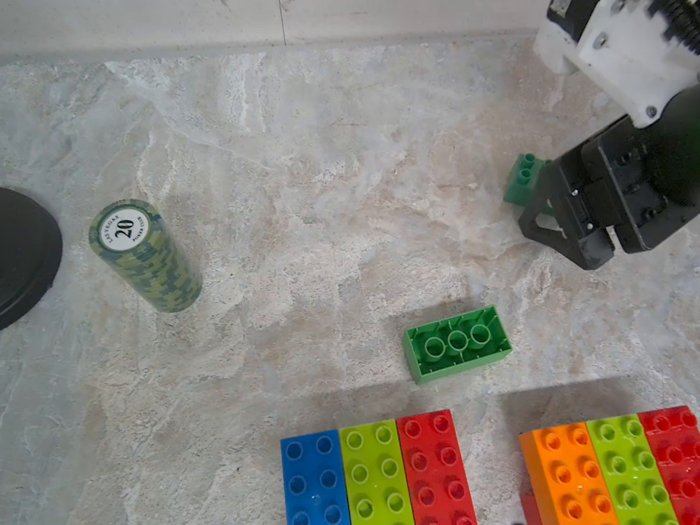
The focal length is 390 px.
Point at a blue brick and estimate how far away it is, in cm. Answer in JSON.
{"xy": [319, 524], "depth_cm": 19.2}
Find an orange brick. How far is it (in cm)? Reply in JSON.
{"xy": [564, 473], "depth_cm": 20.2}
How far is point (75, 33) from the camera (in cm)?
37.3
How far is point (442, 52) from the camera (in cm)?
37.8
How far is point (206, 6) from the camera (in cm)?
36.7
